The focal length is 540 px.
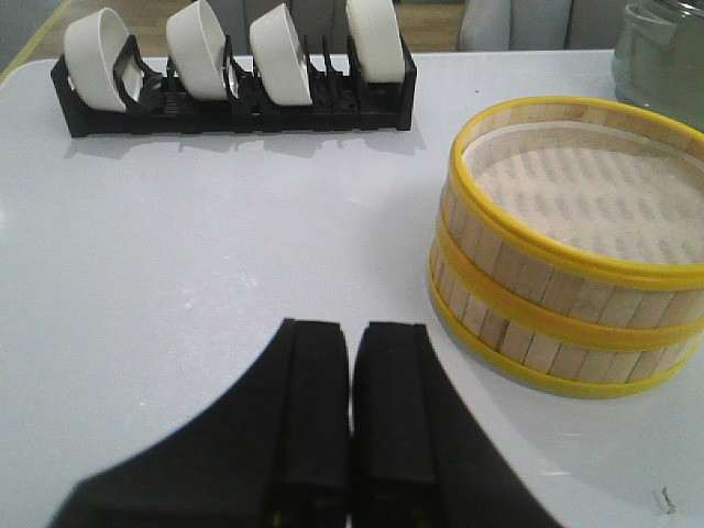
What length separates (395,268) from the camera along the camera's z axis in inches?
19.24

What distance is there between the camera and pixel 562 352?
0.37m

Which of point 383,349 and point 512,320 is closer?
point 383,349

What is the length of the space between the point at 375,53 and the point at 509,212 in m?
0.30

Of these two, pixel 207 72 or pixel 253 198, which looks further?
pixel 207 72

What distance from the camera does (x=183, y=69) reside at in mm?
612

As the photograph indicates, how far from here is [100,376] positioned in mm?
392

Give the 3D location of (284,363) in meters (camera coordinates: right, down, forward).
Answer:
(-0.012, 0.022, 0.096)

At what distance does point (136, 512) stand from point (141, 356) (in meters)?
0.38

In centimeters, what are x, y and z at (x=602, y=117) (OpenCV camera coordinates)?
(21.8, -10.7, 47.4)

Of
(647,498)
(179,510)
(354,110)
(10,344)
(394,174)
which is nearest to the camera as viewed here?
(179,510)

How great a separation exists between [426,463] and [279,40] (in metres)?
0.58

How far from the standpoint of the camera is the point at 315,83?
0.70 meters

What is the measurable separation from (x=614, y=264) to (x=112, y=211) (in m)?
0.45

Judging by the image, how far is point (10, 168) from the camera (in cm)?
58.2

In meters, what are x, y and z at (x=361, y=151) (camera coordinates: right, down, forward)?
(0.010, -0.104, 0.636)

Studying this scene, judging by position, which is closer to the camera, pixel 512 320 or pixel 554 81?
pixel 512 320

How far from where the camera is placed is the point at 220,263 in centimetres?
48.3

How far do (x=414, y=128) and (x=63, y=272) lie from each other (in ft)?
1.40

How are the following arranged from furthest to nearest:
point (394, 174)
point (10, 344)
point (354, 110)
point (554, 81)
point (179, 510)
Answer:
point (554, 81) > point (354, 110) > point (394, 174) > point (10, 344) > point (179, 510)

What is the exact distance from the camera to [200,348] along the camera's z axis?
41.4 cm

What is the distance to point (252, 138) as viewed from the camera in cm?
64.9

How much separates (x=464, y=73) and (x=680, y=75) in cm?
27.9
